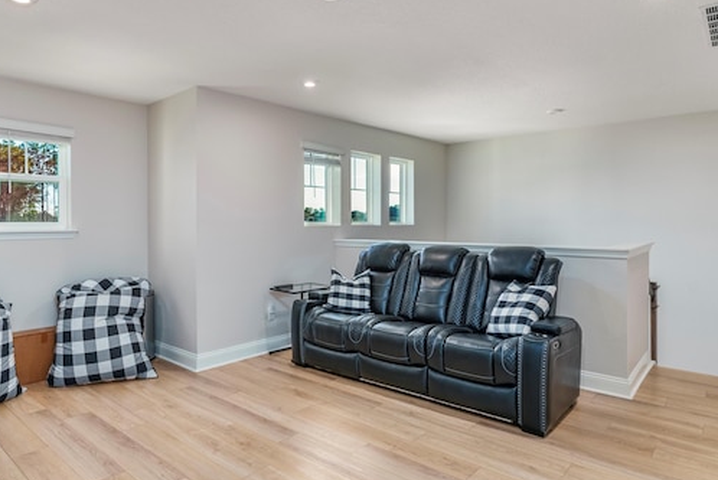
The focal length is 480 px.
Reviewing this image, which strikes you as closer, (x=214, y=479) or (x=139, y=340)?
(x=214, y=479)

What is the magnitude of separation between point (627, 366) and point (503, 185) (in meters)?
3.33

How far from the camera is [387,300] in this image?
4.33 m

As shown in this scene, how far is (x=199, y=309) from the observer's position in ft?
13.8

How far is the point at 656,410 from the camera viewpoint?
343 centimetres

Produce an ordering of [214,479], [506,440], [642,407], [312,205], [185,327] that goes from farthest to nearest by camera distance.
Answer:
[312,205]
[185,327]
[642,407]
[506,440]
[214,479]

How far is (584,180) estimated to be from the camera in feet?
19.0

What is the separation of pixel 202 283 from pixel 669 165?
195 inches

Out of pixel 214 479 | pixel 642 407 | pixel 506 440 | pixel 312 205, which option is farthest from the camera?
pixel 312 205

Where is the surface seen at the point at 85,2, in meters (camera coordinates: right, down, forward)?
(-1.46, -1.27, 2.53)

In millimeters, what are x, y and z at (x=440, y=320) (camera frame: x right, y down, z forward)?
(670, 667, 3952)

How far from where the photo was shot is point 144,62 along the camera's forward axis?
348 centimetres

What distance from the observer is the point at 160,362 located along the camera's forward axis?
446cm

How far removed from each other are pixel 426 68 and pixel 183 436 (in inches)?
120

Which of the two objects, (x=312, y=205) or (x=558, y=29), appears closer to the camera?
(x=558, y=29)

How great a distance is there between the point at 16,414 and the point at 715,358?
20.1 ft

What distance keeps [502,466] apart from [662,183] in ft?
13.4

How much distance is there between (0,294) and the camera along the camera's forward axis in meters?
3.82

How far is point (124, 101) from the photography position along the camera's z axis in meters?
4.54

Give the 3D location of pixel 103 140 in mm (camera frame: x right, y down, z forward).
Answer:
(-2383, -925, 4402)

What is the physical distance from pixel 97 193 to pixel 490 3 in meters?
3.70

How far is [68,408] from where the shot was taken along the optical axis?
10.8 feet
